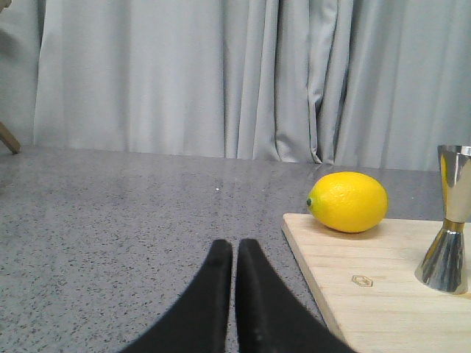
grip width for the lemon at x=347, y=201: 8 cm.
d(the lemon at x=347, y=201, the jigger at x=442, y=268): 10 cm.
sensor-to-lemon at x=347, y=201 distance: 37 cm.
viewer distance to the jigger at x=442, y=268: 31 cm.
